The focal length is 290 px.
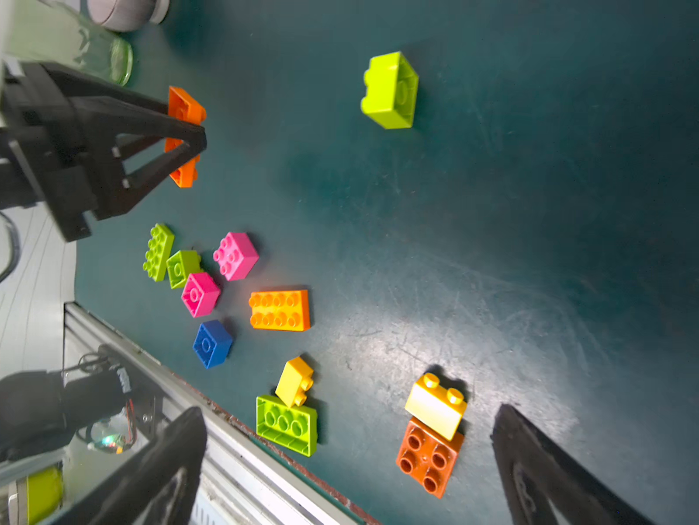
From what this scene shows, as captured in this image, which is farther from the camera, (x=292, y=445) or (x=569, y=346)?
(x=292, y=445)

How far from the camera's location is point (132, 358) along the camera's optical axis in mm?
428

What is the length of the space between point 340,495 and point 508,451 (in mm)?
205

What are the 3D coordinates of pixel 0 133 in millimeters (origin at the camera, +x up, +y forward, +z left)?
(63, 151, 184)

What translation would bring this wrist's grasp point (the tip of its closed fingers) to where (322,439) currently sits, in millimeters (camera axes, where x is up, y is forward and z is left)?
(-92, 157, 22)

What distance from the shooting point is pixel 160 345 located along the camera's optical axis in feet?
1.315

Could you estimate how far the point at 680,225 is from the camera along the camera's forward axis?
0.448 feet

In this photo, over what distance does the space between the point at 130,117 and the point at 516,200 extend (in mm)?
235

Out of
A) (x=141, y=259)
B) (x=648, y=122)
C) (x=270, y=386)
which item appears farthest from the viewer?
(x=141, y=259)

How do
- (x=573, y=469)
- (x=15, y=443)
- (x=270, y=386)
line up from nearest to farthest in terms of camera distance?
1. (x=573, y=469)
2. (x=270, y=386)
3. (x=15, y=443)

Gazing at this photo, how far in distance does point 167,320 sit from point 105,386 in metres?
0.120

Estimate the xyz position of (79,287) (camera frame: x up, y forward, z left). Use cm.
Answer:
(-4.5, 57.4, 53.6)

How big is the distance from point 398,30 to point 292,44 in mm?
106

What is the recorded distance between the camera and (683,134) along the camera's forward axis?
0.442ft

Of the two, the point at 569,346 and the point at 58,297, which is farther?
the point at 58,297

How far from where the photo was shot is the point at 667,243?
0.139 metres

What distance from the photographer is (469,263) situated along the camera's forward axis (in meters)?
0.186

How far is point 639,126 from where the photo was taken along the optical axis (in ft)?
0.468

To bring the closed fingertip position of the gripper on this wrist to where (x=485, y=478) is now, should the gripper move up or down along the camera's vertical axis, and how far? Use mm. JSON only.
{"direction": "down", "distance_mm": 75}

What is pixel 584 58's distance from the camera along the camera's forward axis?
0.500 ft

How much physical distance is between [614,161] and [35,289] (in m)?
0.849

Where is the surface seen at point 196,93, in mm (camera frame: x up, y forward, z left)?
(186, 340, 181)

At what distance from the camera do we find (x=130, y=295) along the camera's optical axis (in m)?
0.448

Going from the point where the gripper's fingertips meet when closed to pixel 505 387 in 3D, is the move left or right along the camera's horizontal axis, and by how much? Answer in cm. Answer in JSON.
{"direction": "right", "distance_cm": 9.3}

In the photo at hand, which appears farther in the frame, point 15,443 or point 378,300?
point 15,443

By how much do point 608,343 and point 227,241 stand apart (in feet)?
0.938

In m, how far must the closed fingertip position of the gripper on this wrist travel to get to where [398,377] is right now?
0.126
